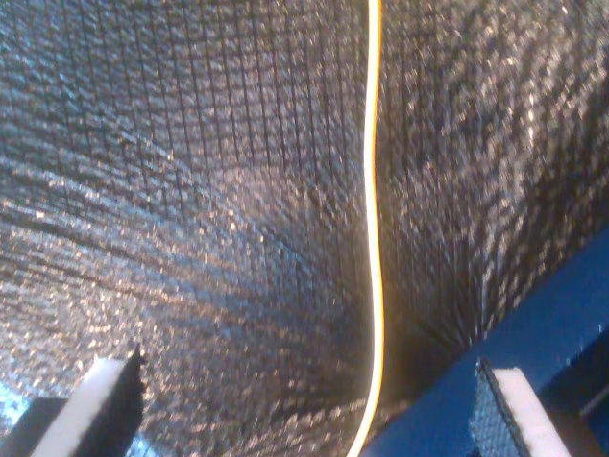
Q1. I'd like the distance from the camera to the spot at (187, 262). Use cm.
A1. 35.6 cm

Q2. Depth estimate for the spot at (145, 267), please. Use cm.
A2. 35.4 cm

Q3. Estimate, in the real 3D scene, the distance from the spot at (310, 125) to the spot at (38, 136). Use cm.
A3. 15.2 cm

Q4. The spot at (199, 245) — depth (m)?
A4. 0.353 m

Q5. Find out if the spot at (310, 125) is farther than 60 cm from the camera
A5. nope

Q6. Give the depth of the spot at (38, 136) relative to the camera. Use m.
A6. 0.330 m

